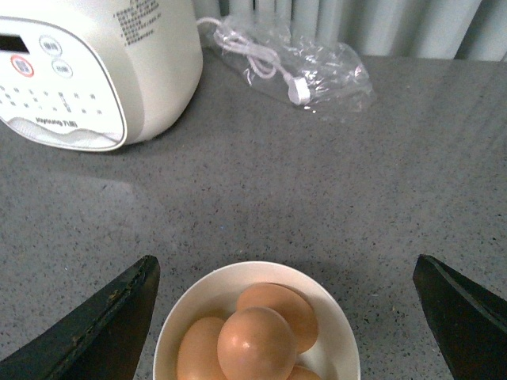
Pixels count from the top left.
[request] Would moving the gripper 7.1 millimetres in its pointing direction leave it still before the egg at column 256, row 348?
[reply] yes
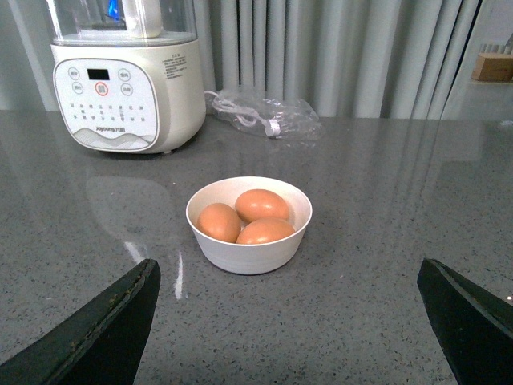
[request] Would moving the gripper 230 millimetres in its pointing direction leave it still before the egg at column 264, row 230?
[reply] no
